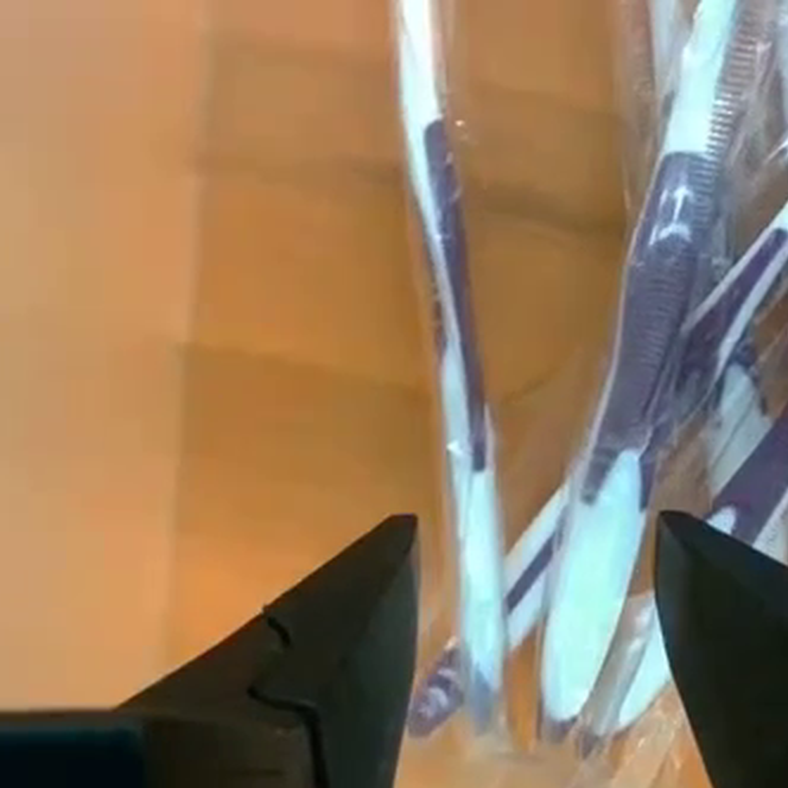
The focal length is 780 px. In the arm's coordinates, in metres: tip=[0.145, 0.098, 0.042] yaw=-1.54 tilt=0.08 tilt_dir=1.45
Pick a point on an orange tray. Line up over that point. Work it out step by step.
Orange tray: pixel (107, 357)
Going straight down, the gripper lands at: (554, 429)
Offset right in the image ≈ -0.092 m
Offset up in the image ≈ 0.013 m
Image right, in the arm's axes = (cos(yaw), sin(yaw)) = (cos(-1.54), sin(-1.54)) = (0.031, -1.000)
Image up, in the arm's axes = (-sin(yaw), cos(yaw)) = (1.000, 0.031)
Move = offset right × image right + offset up × image up = -0.092 × (0.031, -1.000) + 0.013 × (1.000, 0.031) = (0.010, 0.092) m
New position = tip + move = (0.145, 0.098) + (0.010, 0.092) = (0.155, 0.190) m
Distance to move = √(0.010² + 0.092²) = 0.093 m
Lined up before moving (within 0.02 m)? 0.093 ≥ 0.02, so no
